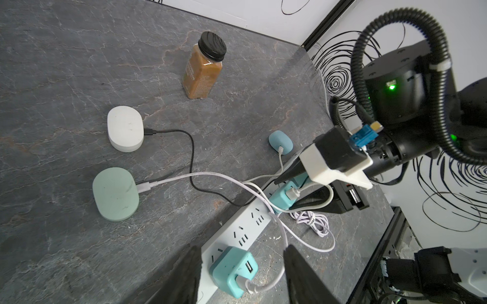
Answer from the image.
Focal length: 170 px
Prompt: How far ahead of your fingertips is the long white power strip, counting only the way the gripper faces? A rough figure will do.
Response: Approx. 125 mm.

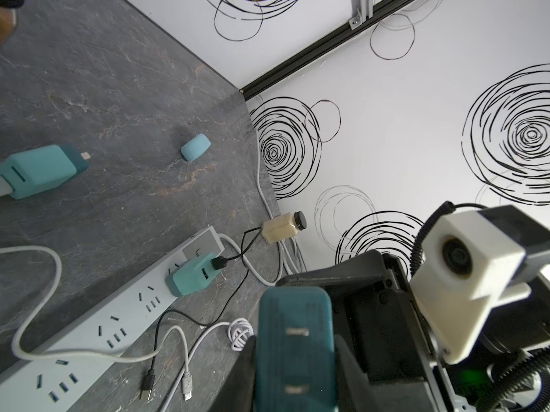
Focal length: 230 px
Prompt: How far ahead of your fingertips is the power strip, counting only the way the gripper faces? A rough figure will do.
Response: Approx. 26 mm.

